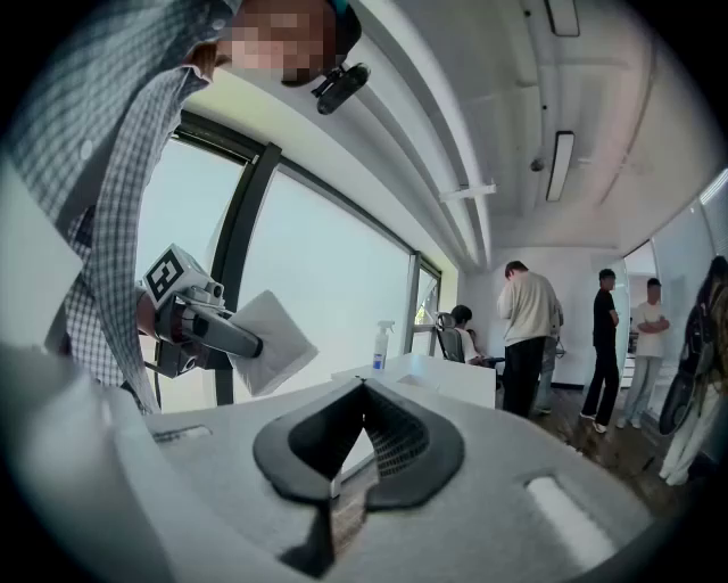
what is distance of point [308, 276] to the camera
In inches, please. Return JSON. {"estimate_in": 38.7}
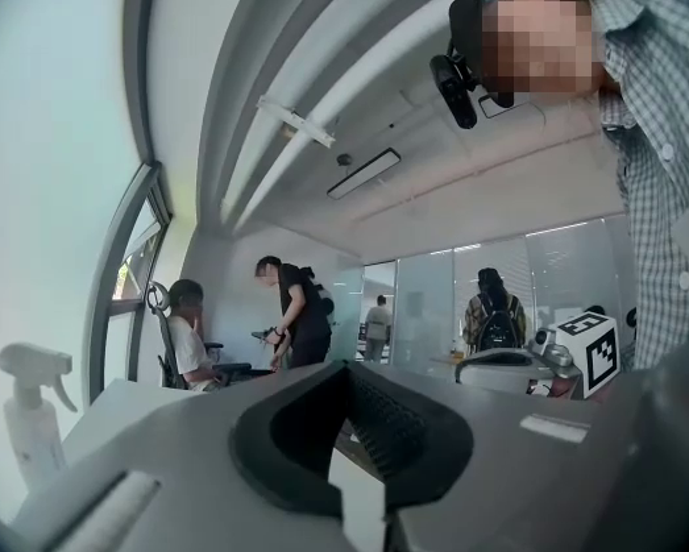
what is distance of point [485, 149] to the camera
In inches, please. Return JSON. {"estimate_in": 83.0}
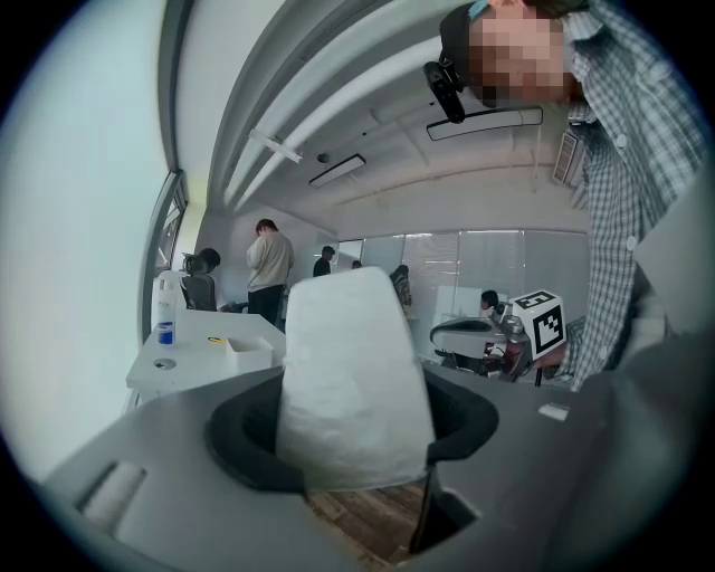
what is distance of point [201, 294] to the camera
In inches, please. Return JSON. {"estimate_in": 45.9}
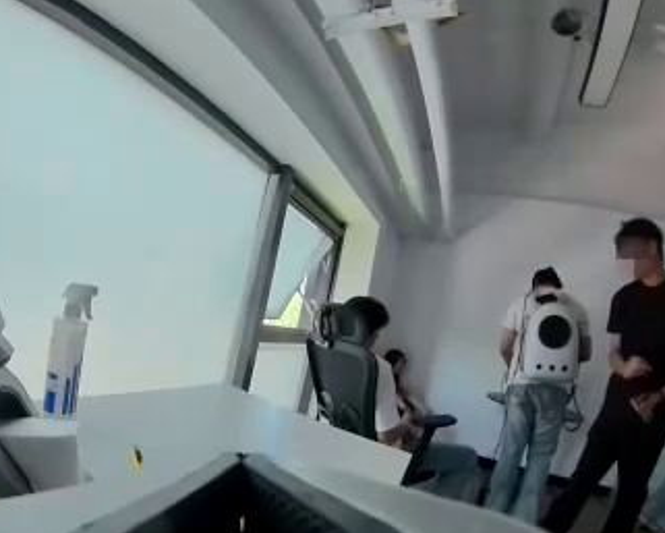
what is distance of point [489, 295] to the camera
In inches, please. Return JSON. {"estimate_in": 111.9}
